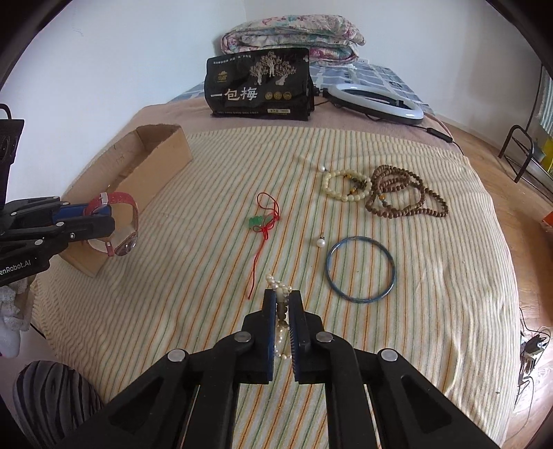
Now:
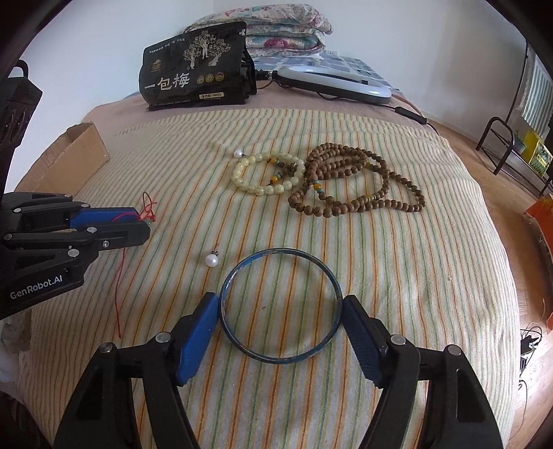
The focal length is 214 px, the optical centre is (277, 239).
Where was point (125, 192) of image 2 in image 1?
[227, 190]
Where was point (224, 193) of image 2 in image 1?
[320, 198]
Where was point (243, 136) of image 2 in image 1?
[320, 153]
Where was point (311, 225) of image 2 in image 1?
[380, 223]
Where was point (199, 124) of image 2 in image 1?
[277, 137]
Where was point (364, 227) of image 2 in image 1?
[410, 225]
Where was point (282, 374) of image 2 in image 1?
[370, 312]
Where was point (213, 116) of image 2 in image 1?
[287, 131]
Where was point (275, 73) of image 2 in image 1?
[326, 90]
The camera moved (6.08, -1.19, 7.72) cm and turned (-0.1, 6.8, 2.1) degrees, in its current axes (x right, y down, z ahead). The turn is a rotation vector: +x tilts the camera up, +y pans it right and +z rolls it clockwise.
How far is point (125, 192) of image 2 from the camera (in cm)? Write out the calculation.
Match in image 1: (227, 190)
Lens distortion: too large to triangulate
Depth by eye ~ 17.5 cm
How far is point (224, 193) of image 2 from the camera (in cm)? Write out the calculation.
Match in image 1: (320, 198)
Lens distortion: small
Corrected for the turn = (320, 198) rotated by (0.1, -6.8, -2.1) degrees = (293, 197)
Disparity in x = 293 - 224 = 69 px
Pixels from centre = 293 - 277 = 16 px
Depth = (focal length * move right - pixels from centre * move ahead) / disparity = (214 * 6.08 - 16 * 7.72) / 69 = (1301.12 - 123.52) / 69 = 1177.6 / 69 = 17.1 cm
